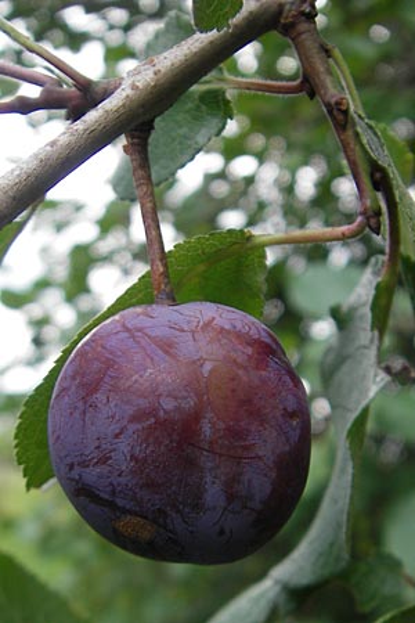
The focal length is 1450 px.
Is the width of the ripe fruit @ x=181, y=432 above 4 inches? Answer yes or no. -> No
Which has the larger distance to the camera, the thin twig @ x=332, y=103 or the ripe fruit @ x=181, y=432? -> The thin twig
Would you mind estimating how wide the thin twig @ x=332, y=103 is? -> Approximately 0.4 centimeters
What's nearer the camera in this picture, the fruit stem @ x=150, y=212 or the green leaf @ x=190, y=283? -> The fruit stem
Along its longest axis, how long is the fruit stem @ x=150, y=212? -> Approximately 2.6 centimeters
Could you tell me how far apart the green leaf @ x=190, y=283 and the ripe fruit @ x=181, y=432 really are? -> Approximately 5.4 centimeters
